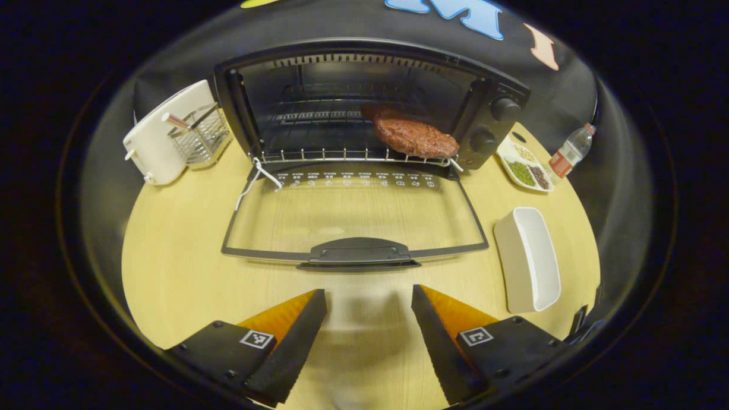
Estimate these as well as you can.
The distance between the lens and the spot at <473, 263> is 18.7 cm.
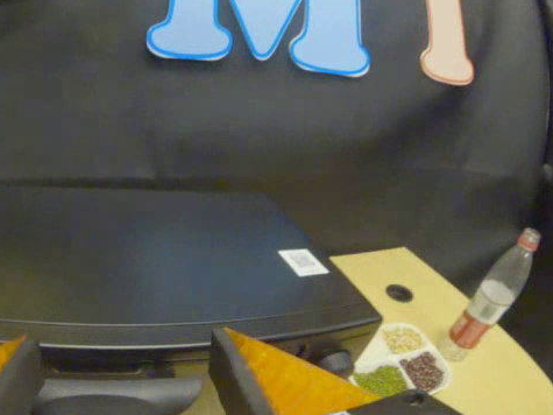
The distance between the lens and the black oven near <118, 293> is 21.5 cm.
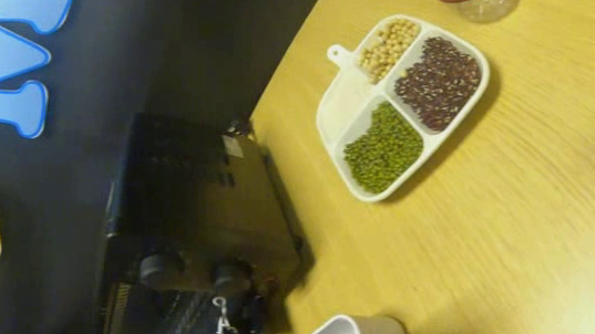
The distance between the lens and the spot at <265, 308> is 38.0 cm.
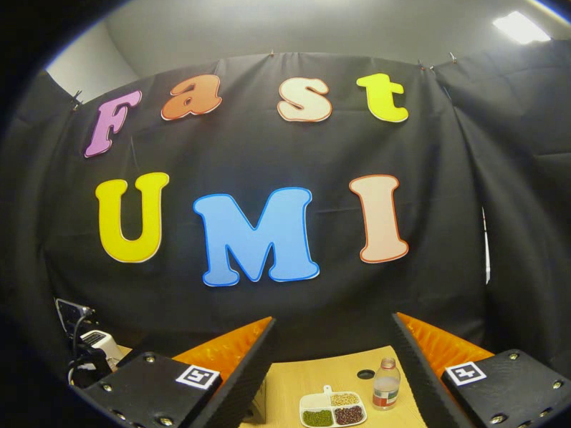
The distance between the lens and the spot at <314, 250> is 65.1 cm.
